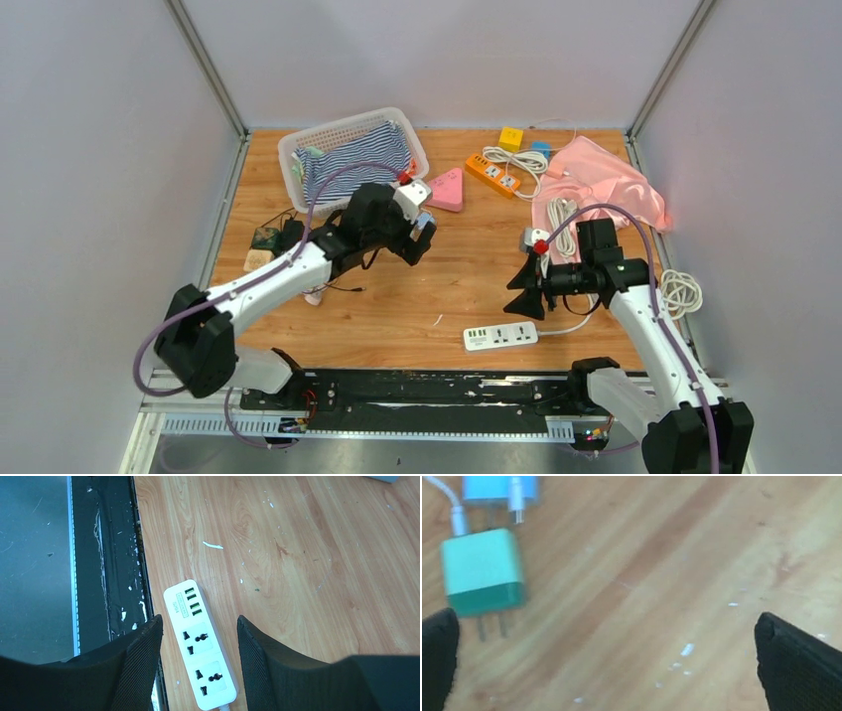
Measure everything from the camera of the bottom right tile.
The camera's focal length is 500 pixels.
Hey, how wide's the green plug near (484, 577), in mm? Tell me briefly.
The real-world width of the green plug near (484, 577) is close to 42 mm.
